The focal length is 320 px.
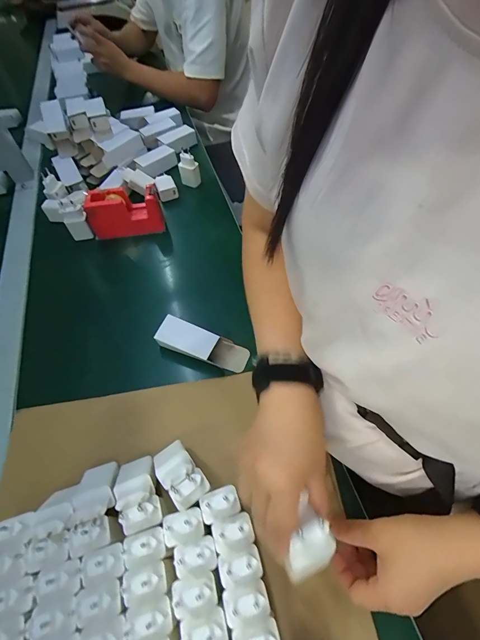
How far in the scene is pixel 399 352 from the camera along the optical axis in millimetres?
175

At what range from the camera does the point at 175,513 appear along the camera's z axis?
330mm

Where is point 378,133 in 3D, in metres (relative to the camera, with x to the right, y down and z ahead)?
(0.064, -0.086, 0.148)

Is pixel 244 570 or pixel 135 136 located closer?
pixel 244 570

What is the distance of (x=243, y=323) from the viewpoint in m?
0.816

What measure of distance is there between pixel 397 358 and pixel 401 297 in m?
0.035

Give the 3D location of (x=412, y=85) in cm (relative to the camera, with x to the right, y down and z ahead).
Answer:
(7.3, -9.9, 13.5)

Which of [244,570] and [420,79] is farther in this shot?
[244,570]

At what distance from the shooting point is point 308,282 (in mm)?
211

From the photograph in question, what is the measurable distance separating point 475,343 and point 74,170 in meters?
0.908

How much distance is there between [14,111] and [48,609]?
4.208ft

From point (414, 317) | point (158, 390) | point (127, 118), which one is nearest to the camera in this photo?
point (414, 317)

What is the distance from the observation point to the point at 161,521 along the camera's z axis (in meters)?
0.329

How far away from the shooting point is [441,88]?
12.8 cm

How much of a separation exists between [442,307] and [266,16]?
185mm

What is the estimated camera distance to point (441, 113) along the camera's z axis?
13.0cm

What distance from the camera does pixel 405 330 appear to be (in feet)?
0.557

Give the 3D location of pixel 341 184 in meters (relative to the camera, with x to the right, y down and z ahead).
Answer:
(0.052, -0.070, 0.166)

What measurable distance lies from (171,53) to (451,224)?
1.261 m

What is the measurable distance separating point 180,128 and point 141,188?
0.705 feet

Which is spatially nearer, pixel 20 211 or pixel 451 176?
pixel 451 176

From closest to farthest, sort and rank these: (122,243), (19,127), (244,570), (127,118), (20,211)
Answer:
(244,570)
(122,243)
(20,211)
(127,118)
(19,127)

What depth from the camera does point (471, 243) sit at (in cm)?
13.3
